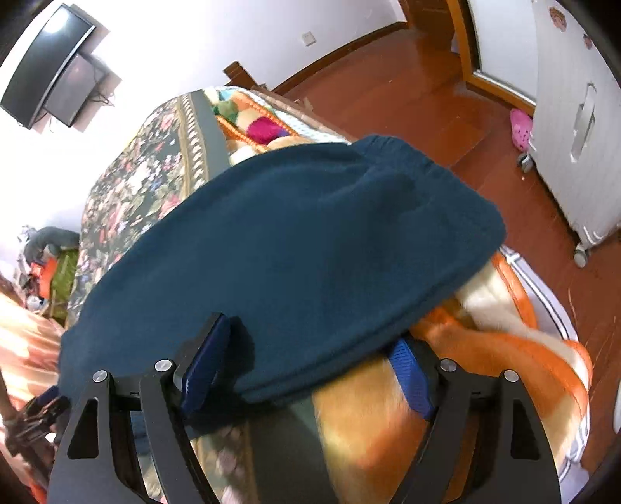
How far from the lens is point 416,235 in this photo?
0.340 feet

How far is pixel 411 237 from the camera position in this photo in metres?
0.104

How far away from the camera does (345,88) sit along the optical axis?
1.034 m

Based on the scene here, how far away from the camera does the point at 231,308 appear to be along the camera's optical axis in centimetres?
11.5

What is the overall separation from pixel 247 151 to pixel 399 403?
0.679 ft

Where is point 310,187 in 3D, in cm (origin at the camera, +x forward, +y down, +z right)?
(13.1, -4.0, 0.4)

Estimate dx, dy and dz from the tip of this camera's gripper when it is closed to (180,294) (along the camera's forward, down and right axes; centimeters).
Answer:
(0.6, -1.3, -7.9)

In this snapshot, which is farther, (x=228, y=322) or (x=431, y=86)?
(x=431, y=86)

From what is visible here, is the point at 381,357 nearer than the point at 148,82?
Yes

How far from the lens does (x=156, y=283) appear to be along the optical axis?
14.9 centimetres

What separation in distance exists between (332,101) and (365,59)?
537 mm

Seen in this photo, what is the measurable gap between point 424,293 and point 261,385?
7.8 centimetres

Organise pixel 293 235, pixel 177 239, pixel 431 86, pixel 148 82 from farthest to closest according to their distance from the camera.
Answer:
1. pixel 148 82
2. pixel 431 86
3. pixel 177 239
4. pixel 293 235

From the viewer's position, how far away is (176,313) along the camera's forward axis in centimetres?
13.1

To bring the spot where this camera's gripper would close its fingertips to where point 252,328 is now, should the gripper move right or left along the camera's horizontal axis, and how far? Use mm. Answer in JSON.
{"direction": "left", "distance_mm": 25}

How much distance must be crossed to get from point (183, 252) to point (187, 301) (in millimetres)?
37

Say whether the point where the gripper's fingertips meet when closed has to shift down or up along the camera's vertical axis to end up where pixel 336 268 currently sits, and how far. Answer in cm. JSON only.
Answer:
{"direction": "up", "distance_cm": 3.2}

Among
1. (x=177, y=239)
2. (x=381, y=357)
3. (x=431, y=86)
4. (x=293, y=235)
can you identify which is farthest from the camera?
(x=431, y=86)

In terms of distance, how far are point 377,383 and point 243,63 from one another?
1618mm

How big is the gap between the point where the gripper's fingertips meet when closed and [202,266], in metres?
0.071

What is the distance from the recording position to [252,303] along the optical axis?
112mm

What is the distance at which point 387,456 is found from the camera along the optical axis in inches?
2.38

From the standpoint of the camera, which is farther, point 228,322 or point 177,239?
point 177,239

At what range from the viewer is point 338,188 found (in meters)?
0.128

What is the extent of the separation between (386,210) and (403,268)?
0.031 metres

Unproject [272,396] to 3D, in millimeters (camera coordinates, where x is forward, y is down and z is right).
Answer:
(87, 57, -13)

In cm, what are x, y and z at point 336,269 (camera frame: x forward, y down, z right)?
(10.2, 0.5, 1.4)
